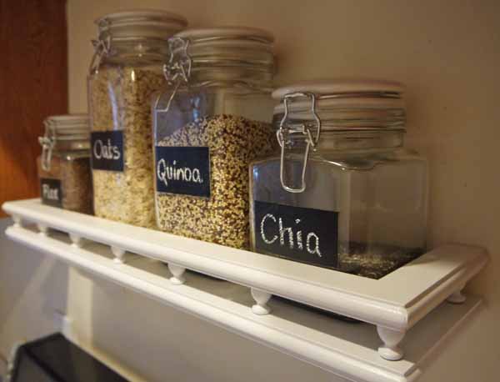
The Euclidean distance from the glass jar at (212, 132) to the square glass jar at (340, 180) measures 5 inches.
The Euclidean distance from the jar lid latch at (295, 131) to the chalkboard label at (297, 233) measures 3 inches.
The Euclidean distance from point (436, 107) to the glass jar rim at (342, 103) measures 4 inches.
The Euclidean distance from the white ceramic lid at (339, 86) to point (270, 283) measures 6 inches.
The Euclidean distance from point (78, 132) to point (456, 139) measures 17 inches.
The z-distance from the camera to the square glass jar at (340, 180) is 19 inches.
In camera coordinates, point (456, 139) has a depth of 21 inches.
